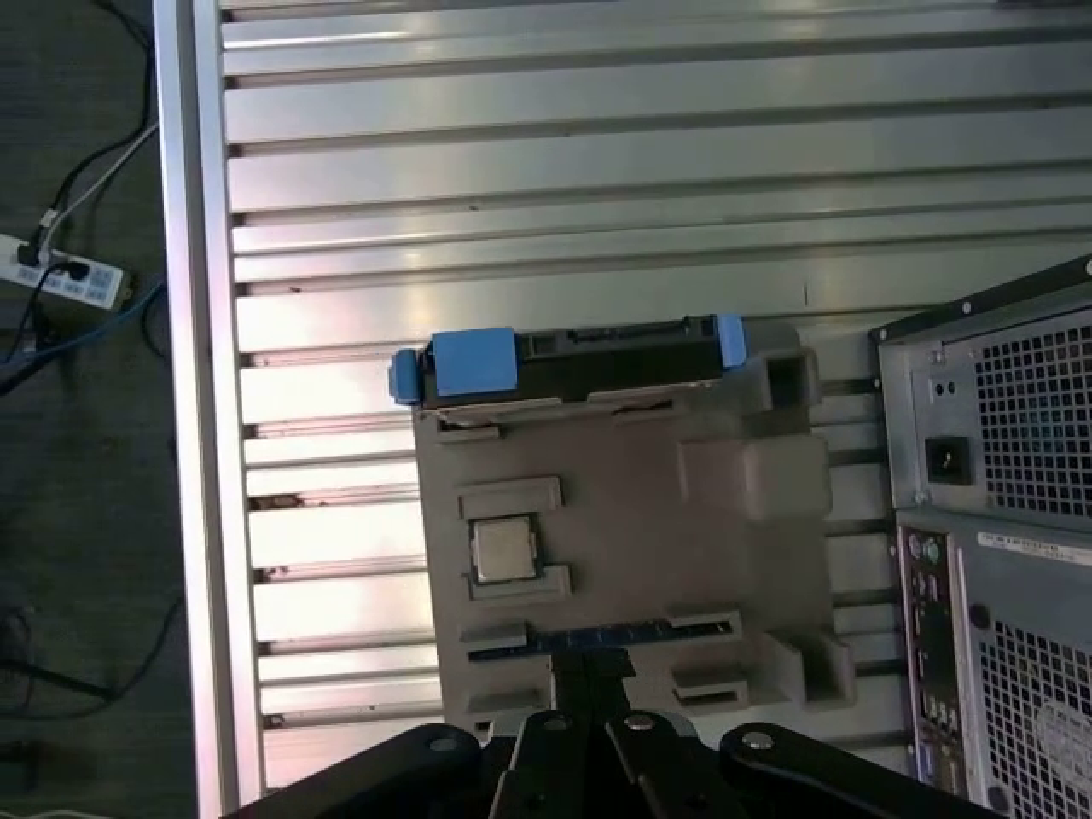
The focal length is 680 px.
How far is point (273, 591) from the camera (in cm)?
37.1
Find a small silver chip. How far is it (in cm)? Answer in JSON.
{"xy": [502, 545], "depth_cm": 35.8}
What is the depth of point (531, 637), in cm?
36.2
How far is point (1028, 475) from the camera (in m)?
0.29
